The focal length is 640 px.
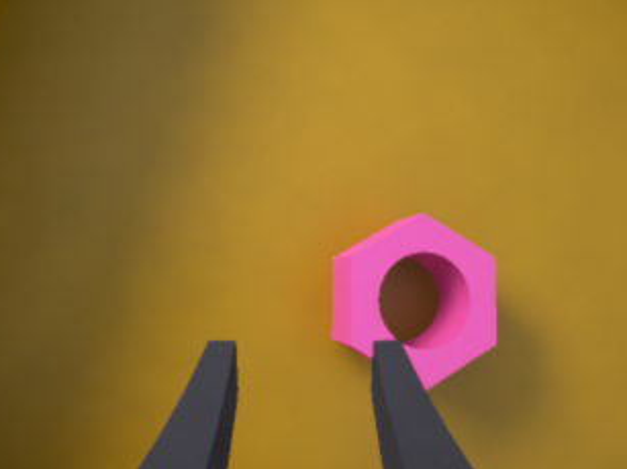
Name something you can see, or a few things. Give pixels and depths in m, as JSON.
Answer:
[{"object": "nut", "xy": [452, 278], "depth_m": 0.172}, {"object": "tray", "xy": [276, 113], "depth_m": 0.179}]

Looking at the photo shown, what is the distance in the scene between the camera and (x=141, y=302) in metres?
0.167

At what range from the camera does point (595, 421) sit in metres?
0.191

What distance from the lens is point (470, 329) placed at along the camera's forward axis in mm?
164

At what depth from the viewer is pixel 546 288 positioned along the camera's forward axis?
0.191m

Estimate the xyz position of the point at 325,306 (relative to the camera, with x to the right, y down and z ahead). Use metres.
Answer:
(0.003, 0.020, 0.177)

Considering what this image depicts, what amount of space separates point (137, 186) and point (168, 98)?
2.6 cm

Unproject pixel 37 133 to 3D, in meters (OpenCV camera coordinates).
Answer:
(-0.072, -0.026, 0.165)

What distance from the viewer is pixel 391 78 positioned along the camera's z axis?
18.6 cm

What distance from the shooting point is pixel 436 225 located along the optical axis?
164 millimetres

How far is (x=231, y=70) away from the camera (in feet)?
0.580

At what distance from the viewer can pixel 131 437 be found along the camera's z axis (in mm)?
164
